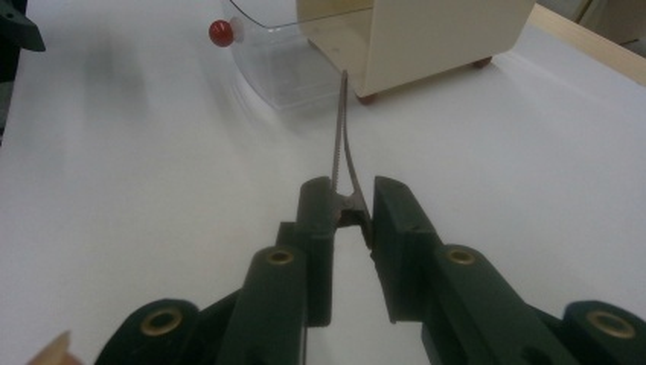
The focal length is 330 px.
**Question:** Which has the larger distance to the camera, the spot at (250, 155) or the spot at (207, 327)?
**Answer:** The spot at (250, 155).

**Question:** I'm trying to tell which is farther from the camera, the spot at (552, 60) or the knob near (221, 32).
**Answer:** The spot at (552, 60).

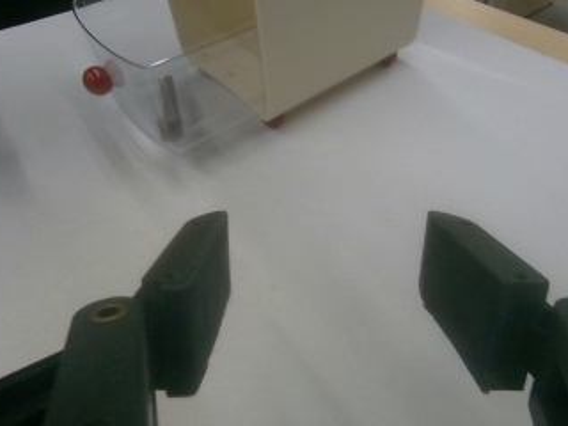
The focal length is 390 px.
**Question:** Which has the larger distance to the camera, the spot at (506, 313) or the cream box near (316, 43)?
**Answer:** The cream box near (316, 43).

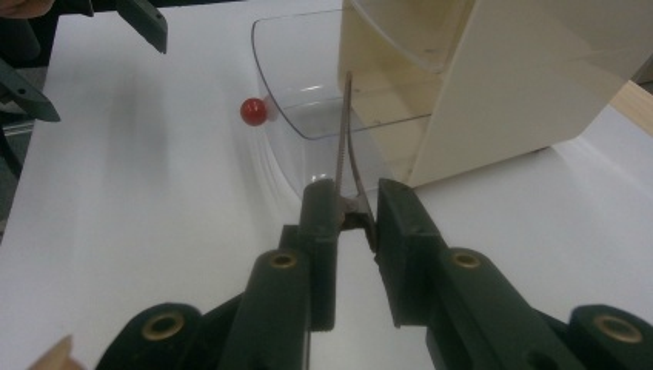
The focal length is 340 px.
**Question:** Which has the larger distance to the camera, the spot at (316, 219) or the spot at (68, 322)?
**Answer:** The spot at (68, 322).

